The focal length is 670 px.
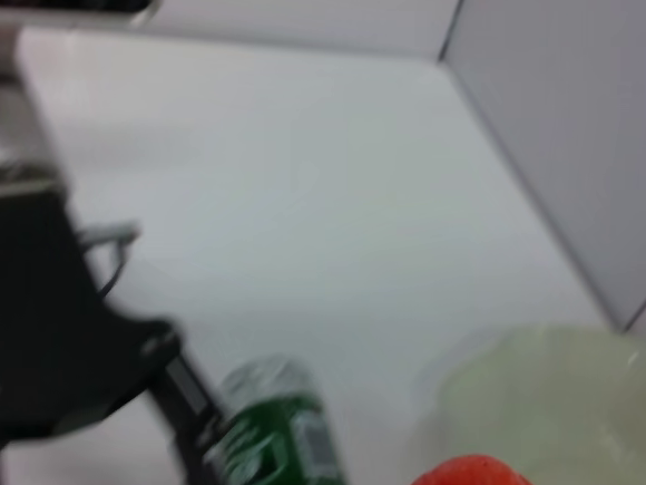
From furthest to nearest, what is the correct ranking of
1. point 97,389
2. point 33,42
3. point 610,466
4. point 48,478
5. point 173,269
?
point 33,42 > point 173,269 > point 610,466 > point 48,478 > point 97,389

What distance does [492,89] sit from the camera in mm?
682

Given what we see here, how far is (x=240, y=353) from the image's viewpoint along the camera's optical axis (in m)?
0.434

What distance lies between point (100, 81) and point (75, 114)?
0.056 m

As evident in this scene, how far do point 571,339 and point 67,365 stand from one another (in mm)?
312

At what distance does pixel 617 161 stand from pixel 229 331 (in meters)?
0.319

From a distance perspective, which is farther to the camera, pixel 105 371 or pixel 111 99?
pixel 111 99

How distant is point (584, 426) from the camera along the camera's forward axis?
0.430 m

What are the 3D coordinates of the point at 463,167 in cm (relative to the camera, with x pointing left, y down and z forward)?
(-13.3, -7.1, 63.7)

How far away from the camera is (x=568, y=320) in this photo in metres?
0.517

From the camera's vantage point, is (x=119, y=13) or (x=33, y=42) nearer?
(x=119, y=13)

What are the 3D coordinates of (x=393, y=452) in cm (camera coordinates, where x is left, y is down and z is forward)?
(-4.2, 12.6, 40.5)

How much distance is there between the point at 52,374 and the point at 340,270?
0.977ft

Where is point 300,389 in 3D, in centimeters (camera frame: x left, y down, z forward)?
(1.2, 7.7, 35.2)

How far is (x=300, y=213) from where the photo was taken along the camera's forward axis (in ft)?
1.790

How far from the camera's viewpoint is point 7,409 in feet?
0.713

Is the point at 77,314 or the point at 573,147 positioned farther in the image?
the point at 573,147

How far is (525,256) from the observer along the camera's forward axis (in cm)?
56.1

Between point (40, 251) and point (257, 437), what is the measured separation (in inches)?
5.49

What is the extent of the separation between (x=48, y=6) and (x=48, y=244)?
0.284 feet

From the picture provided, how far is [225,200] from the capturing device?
539 millimetres

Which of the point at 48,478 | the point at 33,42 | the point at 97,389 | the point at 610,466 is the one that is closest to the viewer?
the point at 97,389

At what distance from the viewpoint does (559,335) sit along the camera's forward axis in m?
0.425
